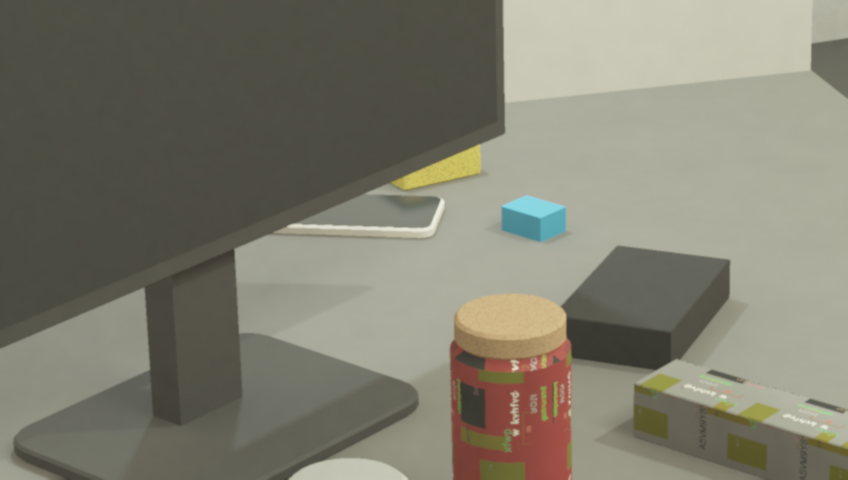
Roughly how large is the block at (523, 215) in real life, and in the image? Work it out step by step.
Real span: about 4.9 cm
Opposite edges: (501, 209), (565, 228)
Apparent span = sqrt((565 - 501)^2 + (228 - 209)^2) = 67 px
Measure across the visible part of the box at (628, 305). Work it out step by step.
Real span: about 10.3 cm
Opposite edges: (568, 298), (713, 317)
Apparent span = sqrt((713 - 568)^2 + (317 - 298)^2) = 146 px
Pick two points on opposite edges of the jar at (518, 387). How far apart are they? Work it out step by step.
Real span: about 6.7 cm
Opposite edges: (450, 387), (570, 387)
Apparent span = 570 - 450 = 120 px
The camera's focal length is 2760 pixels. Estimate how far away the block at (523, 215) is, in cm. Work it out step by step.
Distance = focal length * real span / apparent span = 2760 * 4.9 / 67 = 201.9 cm
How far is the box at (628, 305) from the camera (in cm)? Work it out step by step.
Distance = focal length * real span / apparent span = 2760 * 10.3 / 146 = 194.7 cm
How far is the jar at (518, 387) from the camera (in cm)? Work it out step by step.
Distance = focal length * real span / apparent span = 2760 * 6.7 / 120 = 154.1 cm
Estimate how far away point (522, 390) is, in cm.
151.5
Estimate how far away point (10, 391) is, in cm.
179.7
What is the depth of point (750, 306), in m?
1.898
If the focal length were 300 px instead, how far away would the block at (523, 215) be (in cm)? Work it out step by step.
Distance = focal length * real span / apparent span = 300 * 4.9 / 67 = 21.9 cm
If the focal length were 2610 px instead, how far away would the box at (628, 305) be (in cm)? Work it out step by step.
Distance = focal length * real span / apparent span = 2610 * 10.3 / 146 = 184.1 cm
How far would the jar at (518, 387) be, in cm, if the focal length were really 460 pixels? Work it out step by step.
Distance = focal length * real span / apparent span = 460 * 6.7 / 120 = 25.7 cm
